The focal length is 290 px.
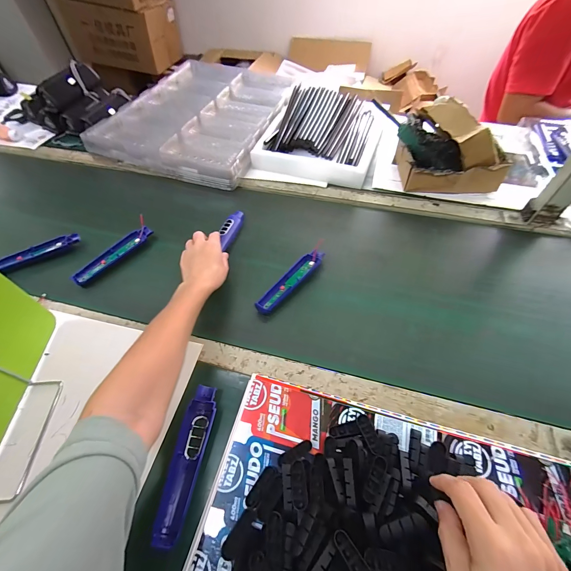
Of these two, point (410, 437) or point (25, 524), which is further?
point (410, 437)

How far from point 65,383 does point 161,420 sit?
0.743 ft

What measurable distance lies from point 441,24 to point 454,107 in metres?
1.917

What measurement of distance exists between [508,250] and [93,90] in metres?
1.221

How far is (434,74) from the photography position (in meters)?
1.960

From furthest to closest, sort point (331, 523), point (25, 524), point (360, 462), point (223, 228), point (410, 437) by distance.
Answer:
point (223, 228)
point (410, 437)
point (360, 462)
point (331, 523)
point (25, 524)

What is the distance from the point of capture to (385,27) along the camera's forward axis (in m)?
2.024

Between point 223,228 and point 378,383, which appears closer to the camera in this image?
point 378,383

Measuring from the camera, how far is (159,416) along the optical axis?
1.032 ft

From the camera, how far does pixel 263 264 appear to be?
0.580 meters

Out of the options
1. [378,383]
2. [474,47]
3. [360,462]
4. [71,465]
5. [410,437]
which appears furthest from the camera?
[474,47]

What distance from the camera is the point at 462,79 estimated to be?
1.913 metres

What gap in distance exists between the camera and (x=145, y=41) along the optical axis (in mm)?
1794

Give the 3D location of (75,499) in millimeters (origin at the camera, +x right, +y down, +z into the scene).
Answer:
(-151, 154, 205)

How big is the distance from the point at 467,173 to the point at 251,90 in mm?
749

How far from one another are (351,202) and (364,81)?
1591 millimetres

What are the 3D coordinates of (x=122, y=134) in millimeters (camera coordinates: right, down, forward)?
(-468, -431, 827)

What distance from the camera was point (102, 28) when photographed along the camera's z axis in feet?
5.632

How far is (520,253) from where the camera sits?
2.071 feet

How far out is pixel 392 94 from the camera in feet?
3.979

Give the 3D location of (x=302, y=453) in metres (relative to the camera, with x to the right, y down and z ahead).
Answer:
(0.021, 0.210, 0.357)

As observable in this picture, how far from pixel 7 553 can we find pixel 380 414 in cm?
36.9

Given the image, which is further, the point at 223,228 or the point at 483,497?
the point at 223,228
